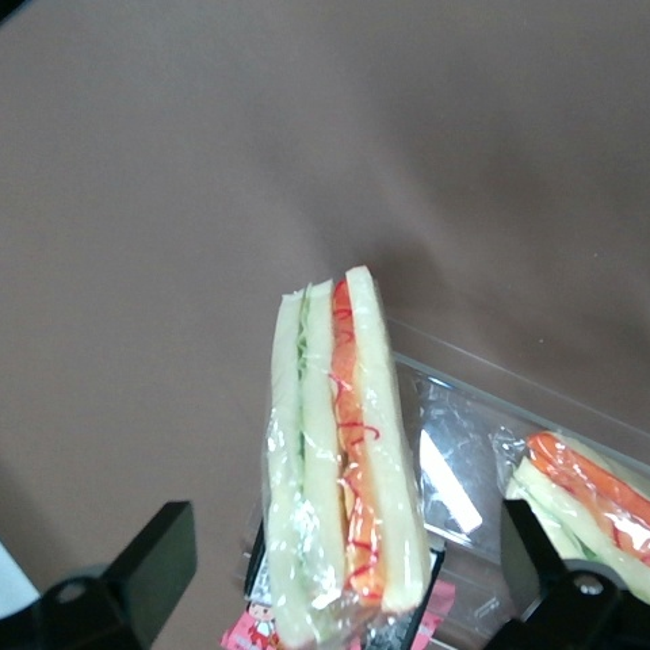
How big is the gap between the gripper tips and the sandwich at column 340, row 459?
3.9 cm, roughly.
